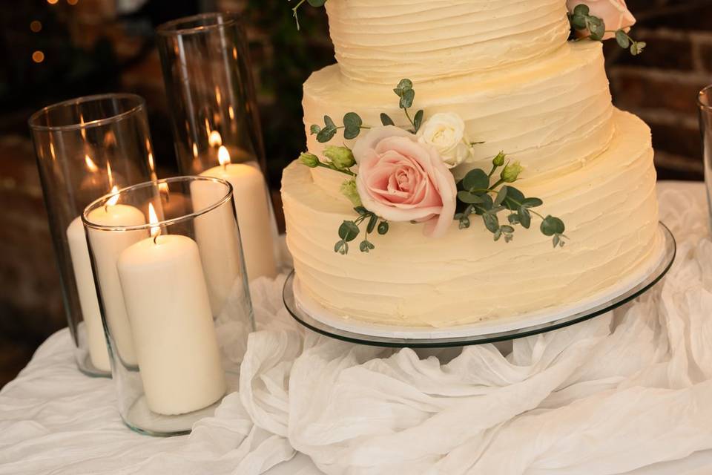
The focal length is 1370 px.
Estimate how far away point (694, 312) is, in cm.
107.7
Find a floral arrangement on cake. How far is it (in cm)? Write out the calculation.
Position in the image: (422, 177)
Edges: (304, 153), (562, 222)
Span in pixels = √((562 − 304)² + (222 − 153)²) = 267 px
Real span ≈ 19.4 cm
Depth = focal length × real span ÷ span in pixels = 1370 × 19.4 ÷ 267 = 99.5 cm
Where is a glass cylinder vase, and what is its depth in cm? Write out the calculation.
Position in the image: (78, 180)
Edges: (80, 369), (93, 96)
Span in pixels = √((93 − 80)² + (369 − 96)²) = 273 px
Real span ≈ 24.6 cm
Depth = focal length × real span ÷ span in pixels = 1370 × 24.6 ÷ 273 = 123.5 cm
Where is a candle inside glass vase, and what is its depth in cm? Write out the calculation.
Position in the image: (170, 323)
Edges: (148, 205), (188, 410)
Span in pixels = √((188 − 148)² + (410 − 205)²) = 209 px
Real span ≈ 16.5 cm
Depth = focal length × real span ÷ span in pixels = 1370 × 16.5 ÷ 209 = 108.2 cm
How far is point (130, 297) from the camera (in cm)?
107.1
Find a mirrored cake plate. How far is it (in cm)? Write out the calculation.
Position in the image: (484, 326)
Edges: (297, 320), (665, 273)
Span in pixels = √((665 − 297)² + (320 − 273)²) = 371 px
Real span ≈ 28.6 cm
Depth = focal length × real span ÷ span in pixels = 1370 × 28.6 ÷ 371 = 105.6 cm
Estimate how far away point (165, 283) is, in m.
1.07
